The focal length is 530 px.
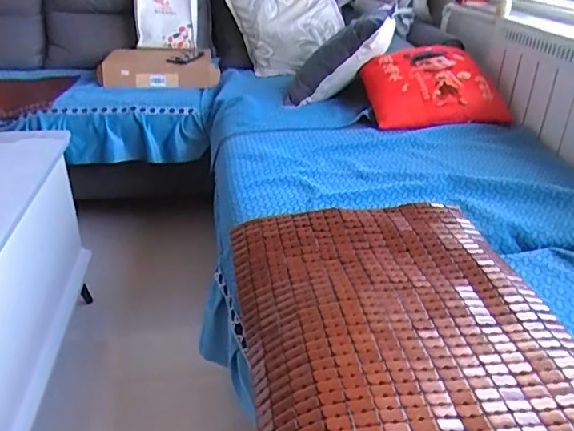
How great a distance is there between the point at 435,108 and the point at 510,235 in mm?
583

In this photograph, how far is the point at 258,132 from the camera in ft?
4.489

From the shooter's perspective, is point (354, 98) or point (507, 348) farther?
point (354, 98)

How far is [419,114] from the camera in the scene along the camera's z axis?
55.85 inches

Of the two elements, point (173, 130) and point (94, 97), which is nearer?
point (173, 130)

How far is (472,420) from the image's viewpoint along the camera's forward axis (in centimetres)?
56.2

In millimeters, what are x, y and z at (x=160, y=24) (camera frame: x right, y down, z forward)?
(-525, -793, 2197)

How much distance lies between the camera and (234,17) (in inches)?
81.59

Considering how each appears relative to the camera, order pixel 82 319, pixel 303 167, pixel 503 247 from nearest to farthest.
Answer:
pixel 503 247
pixel 303 167
pixel 82 319

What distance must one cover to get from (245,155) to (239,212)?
0.272 m

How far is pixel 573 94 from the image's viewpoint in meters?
1.251

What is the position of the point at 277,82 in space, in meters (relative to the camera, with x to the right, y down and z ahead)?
(-0.036, -0.495, 1.966)

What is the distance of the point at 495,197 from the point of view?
102.8 cm

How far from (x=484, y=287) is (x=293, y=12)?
154.5cm

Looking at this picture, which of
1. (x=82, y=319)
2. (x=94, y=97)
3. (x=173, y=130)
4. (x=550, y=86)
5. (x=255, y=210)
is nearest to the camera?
(x=255, y=210)

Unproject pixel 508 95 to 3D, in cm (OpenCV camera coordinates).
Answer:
(63.6, -34.3, 151.5)

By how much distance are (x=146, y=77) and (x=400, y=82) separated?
93.1cm

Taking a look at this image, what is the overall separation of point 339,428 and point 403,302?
0.237 meters

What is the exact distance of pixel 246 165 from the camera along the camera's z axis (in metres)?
1.196

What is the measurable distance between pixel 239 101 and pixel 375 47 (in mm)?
425

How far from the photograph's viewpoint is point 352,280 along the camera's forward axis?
31.05 inches

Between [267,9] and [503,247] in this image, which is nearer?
[503,247]

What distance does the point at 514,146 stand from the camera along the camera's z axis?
1306 mm
